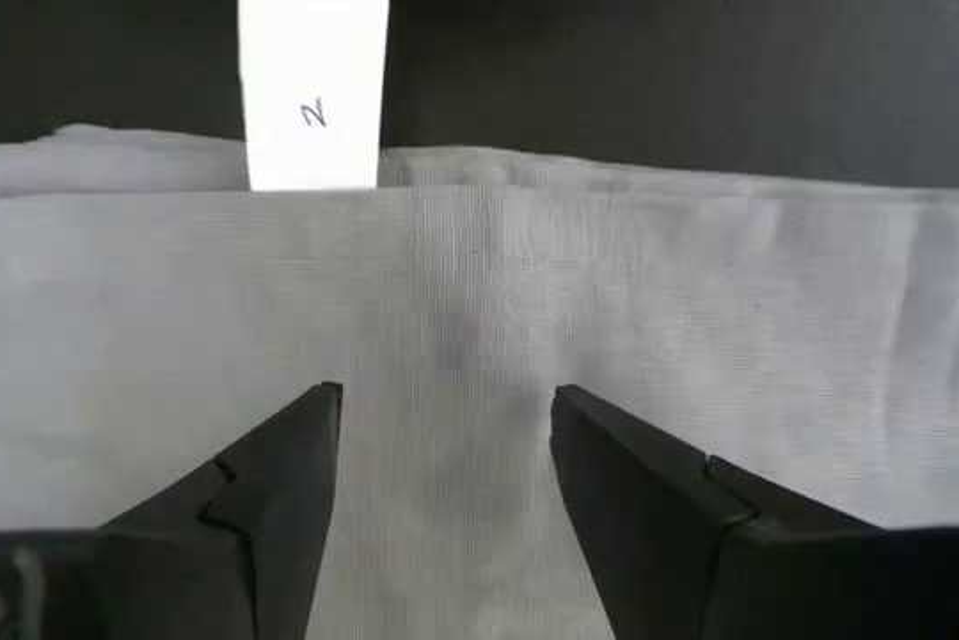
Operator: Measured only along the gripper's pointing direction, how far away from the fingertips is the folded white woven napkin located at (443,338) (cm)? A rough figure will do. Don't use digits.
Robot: Two centimetres
